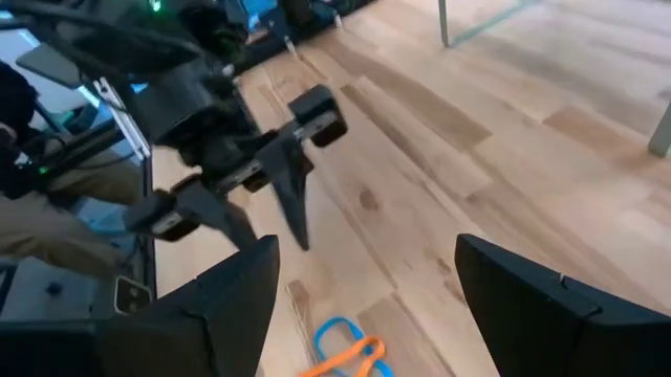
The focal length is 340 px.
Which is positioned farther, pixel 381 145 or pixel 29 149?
pixel 29 149

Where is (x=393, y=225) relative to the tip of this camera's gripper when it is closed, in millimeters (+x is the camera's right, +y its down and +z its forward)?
(39, 19, 222)

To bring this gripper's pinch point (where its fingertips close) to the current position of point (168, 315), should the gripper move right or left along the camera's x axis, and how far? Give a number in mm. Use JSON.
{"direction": "left", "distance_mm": 41}

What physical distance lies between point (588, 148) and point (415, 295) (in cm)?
21.6

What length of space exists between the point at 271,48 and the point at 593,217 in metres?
0.596

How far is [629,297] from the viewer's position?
232mm

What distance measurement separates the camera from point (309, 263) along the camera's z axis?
1.093 ft

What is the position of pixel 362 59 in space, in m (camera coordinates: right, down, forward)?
(0.031, -0.210, 0.555)

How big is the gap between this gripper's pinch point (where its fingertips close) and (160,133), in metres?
0.163

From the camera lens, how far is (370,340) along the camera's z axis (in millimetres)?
267

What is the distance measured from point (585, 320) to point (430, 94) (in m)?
0.415

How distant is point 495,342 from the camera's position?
85mm

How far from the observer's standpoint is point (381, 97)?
1.546ft

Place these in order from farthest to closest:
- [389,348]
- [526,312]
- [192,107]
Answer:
[389,348] → [192,107] → [526,312]

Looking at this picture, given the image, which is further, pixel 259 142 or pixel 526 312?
pixel 259 142

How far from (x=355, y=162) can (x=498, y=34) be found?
0.291m

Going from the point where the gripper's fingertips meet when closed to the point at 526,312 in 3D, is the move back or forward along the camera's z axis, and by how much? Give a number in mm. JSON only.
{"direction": "back", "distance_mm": 37}

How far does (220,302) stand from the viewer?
6.4 cm

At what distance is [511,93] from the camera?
396 mm

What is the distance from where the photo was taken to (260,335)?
88mm

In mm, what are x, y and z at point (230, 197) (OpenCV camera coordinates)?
(-145, 13, 435)

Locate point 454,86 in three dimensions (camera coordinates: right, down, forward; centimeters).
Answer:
(14.4, -13.1, 43.8)

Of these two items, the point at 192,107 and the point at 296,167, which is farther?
the point at 296,167

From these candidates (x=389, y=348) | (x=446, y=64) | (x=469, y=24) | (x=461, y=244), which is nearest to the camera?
(x=461, y=244)

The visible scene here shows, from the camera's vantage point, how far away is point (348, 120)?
1.512ft

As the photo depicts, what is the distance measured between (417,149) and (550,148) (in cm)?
13.1

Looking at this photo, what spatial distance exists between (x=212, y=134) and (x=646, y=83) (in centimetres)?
42.2
